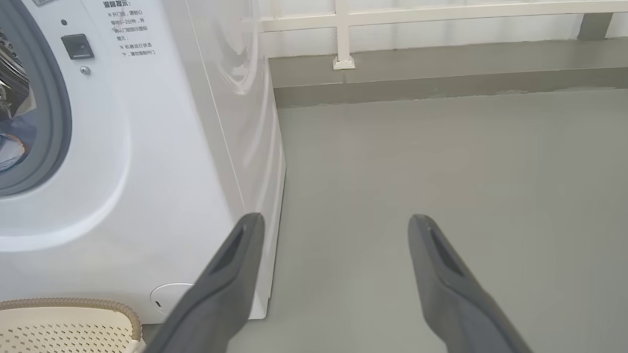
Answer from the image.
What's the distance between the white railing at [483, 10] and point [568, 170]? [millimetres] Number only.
618
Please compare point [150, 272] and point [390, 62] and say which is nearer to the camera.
point [150, 272]
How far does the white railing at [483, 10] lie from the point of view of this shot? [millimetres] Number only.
1178
